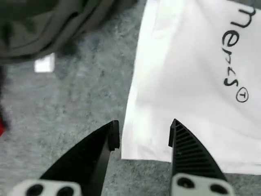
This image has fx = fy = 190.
Is the dark grey shirt @ (45, 22) more in the foreground than the white shirt @ (187, 73)? (yes/no)
Yes
which of the white tag @ (44, 63) and the spot at (234, 84) does the camera see from farther away
Tell me briefly.
I think the spot at (234, 84).
Determine the distance from the white shirt @ (187, 73) to the white tag @ (44, 63). Tell me briefly.
My estimate is 10.9 centimeters.
how far the spot at (157, 141) from the dark grey shirt @ (45, 22)
Tell me briefly.
Roughly 13.7 centimeters.
Need to know the nearer one: the spot at (157, 141) or the spot at (72, 151). Tell me briefly.
The spot at (72, 151) is nearer.
Which is at less depth: the spot at (181, 51) or the spot at (45, 188)? Tell me briefly.
The spot at (45, 188), by the look of it.
The spot at (46, 168) or the spot at (69, 102), which one's closer? Tell me briefly.
Should be the spot at (69, 102).
